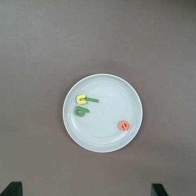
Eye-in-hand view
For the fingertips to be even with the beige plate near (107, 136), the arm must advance 40.1 cm.
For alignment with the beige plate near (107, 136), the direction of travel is right.
